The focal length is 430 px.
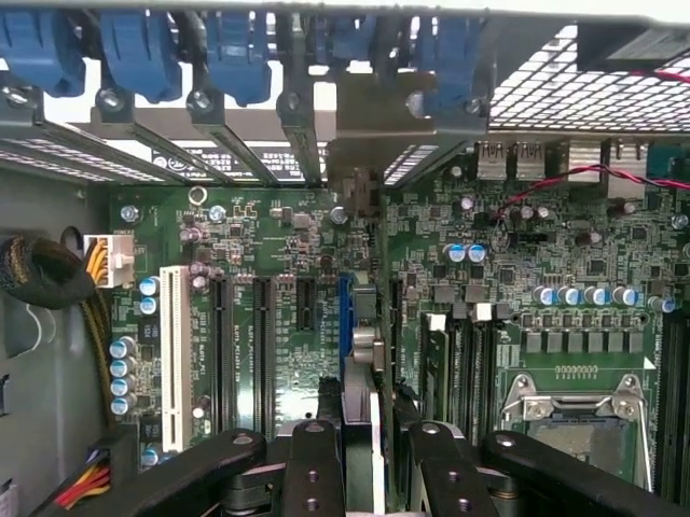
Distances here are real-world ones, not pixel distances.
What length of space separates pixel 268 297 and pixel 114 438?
0.313 ft

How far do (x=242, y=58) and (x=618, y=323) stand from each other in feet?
0.709

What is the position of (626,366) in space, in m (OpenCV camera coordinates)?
(0.144, 0.053, 0.214)

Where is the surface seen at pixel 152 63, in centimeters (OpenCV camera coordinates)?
(-3.7, -3.9, 8.1)

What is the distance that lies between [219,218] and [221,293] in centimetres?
3.6

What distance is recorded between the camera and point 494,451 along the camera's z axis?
98 mm

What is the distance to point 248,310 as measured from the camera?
0.206 metres

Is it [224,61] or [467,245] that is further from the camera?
[467,245]

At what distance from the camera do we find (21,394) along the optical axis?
0.157 meters

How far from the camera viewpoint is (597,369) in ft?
0.700

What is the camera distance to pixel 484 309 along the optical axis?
191mm

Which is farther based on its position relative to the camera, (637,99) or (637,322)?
(637,322)

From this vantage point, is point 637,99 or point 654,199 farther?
point 654,199

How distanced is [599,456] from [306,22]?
240 mm

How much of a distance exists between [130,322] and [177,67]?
0.152m

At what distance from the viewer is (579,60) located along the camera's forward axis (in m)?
0.080

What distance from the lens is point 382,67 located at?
9.4 cm

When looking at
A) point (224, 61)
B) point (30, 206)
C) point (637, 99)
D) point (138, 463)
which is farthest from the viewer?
point (138, 463)

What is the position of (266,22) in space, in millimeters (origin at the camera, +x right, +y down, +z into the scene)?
(-15, -47, 83)

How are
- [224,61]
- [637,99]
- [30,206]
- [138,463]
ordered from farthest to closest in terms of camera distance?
[138,463]
[30,206]
[637,99]
[224,61]

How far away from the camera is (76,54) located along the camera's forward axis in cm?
8.7

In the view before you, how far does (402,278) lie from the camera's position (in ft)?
0.665
